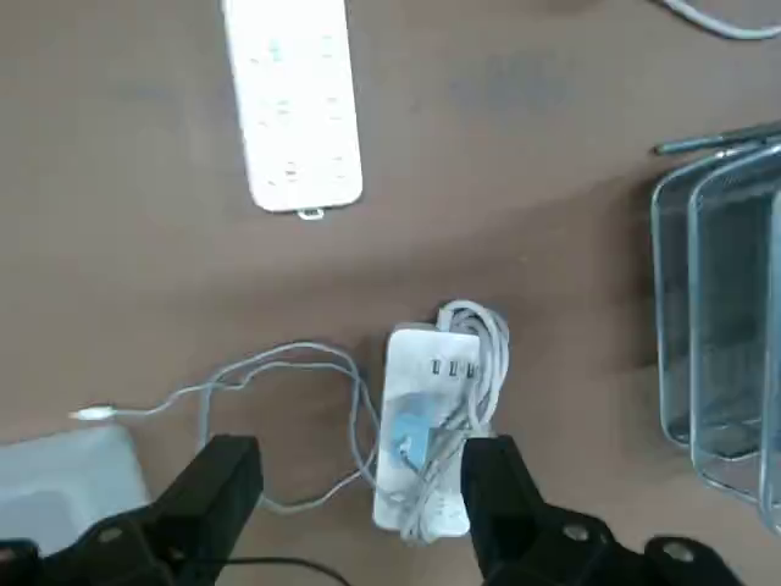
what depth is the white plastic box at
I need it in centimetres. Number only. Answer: 28.2
